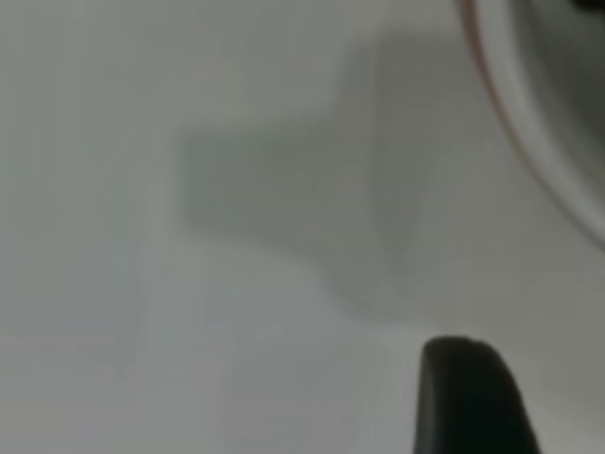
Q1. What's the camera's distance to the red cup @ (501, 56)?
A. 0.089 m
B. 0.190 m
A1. B

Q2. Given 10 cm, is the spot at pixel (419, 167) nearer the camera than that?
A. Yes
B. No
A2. B

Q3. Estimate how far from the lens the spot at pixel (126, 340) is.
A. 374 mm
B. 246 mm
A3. B

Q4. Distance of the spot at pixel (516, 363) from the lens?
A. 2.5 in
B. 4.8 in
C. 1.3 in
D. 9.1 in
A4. D

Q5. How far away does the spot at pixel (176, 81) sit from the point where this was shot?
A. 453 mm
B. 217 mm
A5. B

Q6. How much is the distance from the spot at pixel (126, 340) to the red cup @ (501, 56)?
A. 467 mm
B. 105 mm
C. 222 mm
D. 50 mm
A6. B

